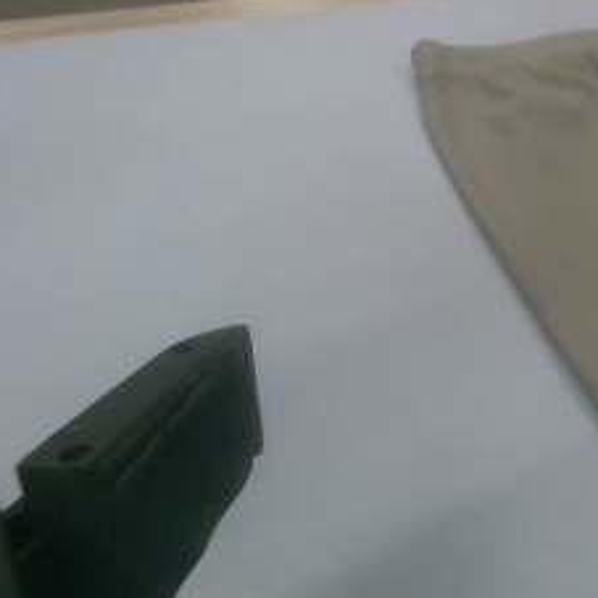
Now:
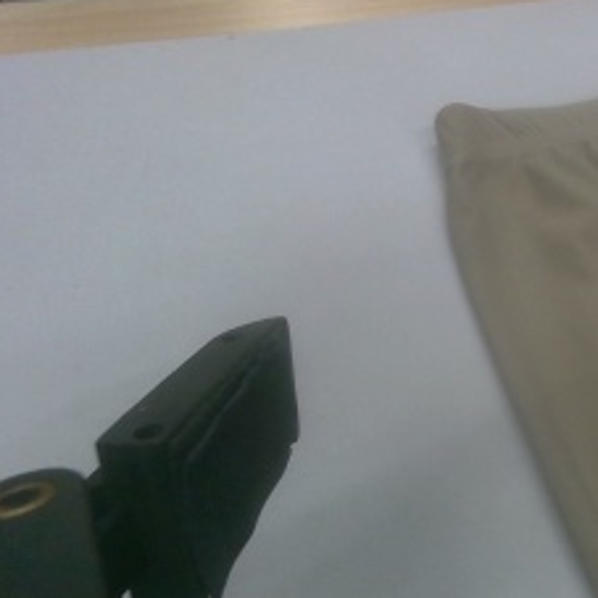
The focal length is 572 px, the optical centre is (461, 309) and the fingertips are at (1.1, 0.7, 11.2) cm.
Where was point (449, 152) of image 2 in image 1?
[421, 71]
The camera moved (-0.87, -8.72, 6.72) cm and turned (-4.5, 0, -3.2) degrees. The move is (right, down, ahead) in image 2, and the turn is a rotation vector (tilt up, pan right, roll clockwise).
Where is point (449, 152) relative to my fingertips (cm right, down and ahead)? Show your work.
Same point in image 1: (421, 71)
Lens distortion: small
Without the rotation = (421, 71) rotated by (4.5, 0, 3.2) degrees = (435, 14)
Parallax in y = 14 - 152 = -138 px
Pixels from centre = 14 - 309 = -295 px
Depth = (focal length * move down - pixels from centre * move ahead) / parallax = (572 * (-8.72) - (-295) * 6.72) / (-138) = (-4987.84 - (-1982.4)) / (-138) = -3005.44 / (-138) = 21.8 cm
Right of the camera = (x - centre x) * depth / focal length = (449 - 461) * 21.8 / 572 = -0.5 cm
Down from the camera = (y - centre y) * depth / focal length = (152 - 309) * 21.8 / 572 = -6.0 cm
From the fingertips = (right, down, depth) - fingertips = (-0.5, -6.0, 21.8) - (1.1, 0.7, 11.2) = (-1.6, -6.7, 10.6) cm
Between the fingers? no
